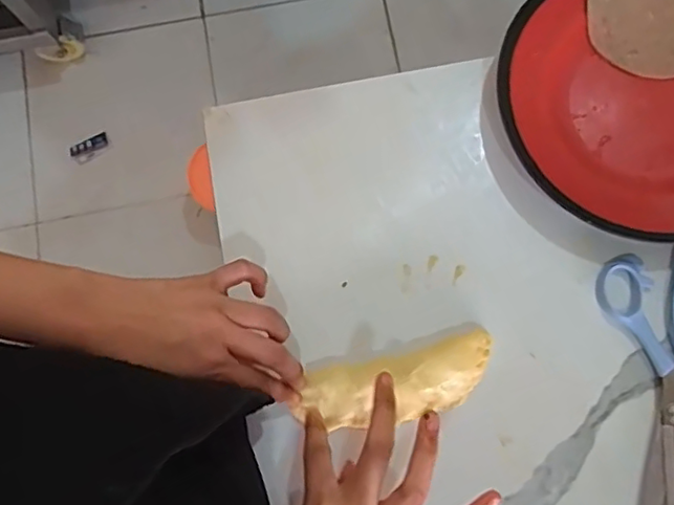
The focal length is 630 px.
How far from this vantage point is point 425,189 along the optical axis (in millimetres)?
453

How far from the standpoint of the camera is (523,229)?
438 mm

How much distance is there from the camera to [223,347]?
0.369 meters

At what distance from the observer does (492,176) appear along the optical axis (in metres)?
0.447

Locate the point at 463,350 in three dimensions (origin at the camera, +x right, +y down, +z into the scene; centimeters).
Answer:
(8.4, 6.5, 41.1)

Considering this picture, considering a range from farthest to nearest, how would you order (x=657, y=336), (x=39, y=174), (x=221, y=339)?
(x=39, y=174) → (x=657, y=336) → (x=221, y=339)

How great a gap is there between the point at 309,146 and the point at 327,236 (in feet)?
0.227

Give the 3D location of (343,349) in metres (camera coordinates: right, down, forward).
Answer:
(0.005, 0.066, 0.431)

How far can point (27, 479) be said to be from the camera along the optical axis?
0.724ft

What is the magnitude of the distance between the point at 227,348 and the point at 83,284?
8.9 cm

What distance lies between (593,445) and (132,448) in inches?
11.69

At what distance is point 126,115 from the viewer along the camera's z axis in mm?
1394

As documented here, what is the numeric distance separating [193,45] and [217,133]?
1063 mm

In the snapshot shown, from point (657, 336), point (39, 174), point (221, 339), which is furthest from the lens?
point (39, 174)

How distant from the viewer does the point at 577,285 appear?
1.410 feet

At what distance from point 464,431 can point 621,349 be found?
0.395ft

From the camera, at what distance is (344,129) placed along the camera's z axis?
0.464 meters

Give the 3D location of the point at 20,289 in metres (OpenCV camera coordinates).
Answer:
(-0.173, 0.020, 0.353)

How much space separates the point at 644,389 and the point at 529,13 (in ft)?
0.903

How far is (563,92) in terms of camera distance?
1.476 ft

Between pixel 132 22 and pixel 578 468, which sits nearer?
pixel 578 468

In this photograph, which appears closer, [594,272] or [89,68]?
[594,272]

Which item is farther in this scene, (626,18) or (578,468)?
(626,18)
